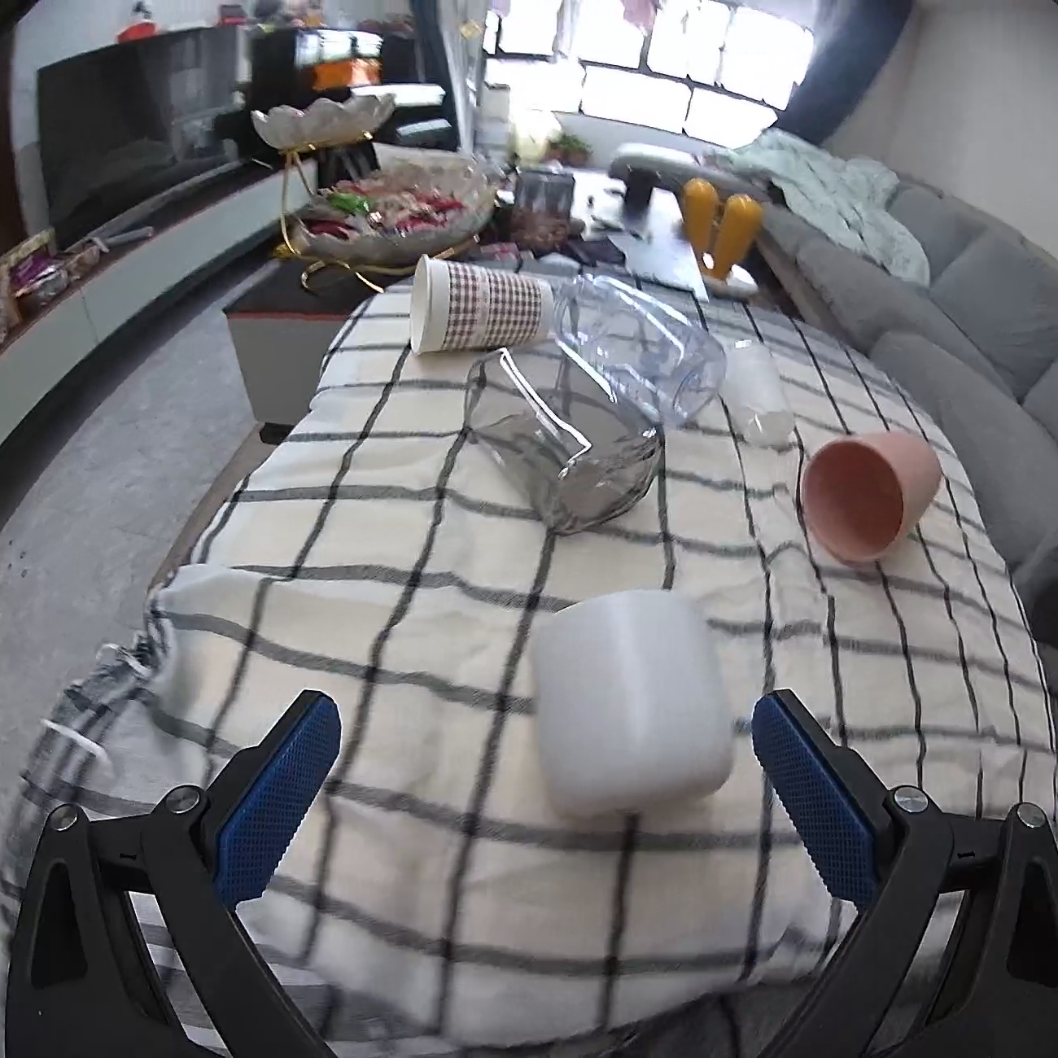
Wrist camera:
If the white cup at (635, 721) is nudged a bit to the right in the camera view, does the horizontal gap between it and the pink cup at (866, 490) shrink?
yes

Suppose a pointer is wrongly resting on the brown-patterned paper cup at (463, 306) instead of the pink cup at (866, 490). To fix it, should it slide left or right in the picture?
right

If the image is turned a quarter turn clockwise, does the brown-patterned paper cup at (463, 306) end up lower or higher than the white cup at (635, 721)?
higher

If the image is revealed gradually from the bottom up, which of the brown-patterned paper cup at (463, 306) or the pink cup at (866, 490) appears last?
the brown-patterned paper cup

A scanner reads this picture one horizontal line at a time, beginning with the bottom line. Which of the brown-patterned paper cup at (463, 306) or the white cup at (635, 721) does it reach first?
the white cup

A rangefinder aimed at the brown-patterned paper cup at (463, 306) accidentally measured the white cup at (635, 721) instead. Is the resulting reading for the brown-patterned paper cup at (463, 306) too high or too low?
too low

